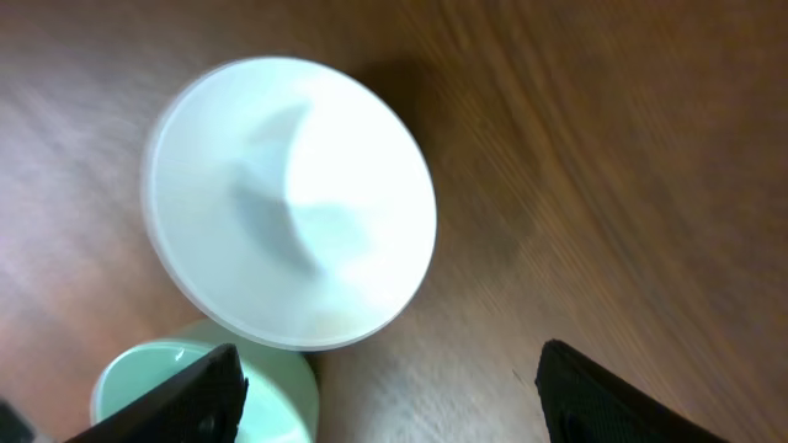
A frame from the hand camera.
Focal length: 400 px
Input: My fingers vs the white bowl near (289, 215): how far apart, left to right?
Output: left: 5.4cm
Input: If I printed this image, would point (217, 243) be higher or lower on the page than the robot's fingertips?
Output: higher
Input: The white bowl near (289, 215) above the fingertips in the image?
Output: yes
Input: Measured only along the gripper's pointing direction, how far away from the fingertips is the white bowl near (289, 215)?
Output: 11.9cm
